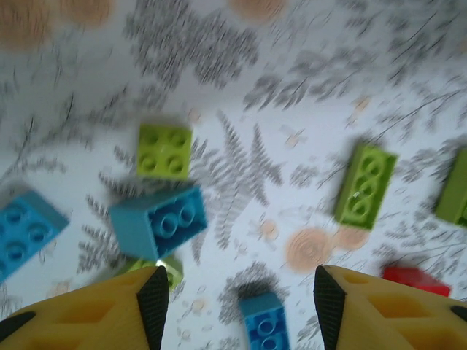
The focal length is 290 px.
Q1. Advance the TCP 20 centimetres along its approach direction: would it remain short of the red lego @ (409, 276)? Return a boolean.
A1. False

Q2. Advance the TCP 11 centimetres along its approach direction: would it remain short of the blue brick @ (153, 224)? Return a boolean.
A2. False

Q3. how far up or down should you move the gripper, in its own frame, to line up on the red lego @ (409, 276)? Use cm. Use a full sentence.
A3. The up/down move of the end effector in its own frame that lines it up with the red lego @ (409, 276) is 11.0 centimetres down.

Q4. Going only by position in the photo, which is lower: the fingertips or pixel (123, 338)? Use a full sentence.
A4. In the photo, pixel (123, 338) appears lower than the fingertips.

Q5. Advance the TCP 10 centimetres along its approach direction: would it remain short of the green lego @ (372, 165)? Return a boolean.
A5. True

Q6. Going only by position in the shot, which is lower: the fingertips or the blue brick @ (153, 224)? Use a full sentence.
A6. The fingertips are lower in the shot.

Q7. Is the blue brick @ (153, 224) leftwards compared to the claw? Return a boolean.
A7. True

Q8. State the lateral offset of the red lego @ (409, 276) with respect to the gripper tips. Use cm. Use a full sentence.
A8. The left/right gap between the gripper fingers and the red lego @ (409, 276) measures 14.5 centimetres to the right.

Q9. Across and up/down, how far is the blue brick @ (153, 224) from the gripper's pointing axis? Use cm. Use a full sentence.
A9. Aligning the claw with the blue brick @ (153, 224) in the tool frame takes 5.1 centimetres to the left and 2.9 centimetres down.

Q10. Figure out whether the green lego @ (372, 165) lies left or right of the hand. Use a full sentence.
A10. Compared with the jaws, the green lego @ (372, 165) is off to the right.

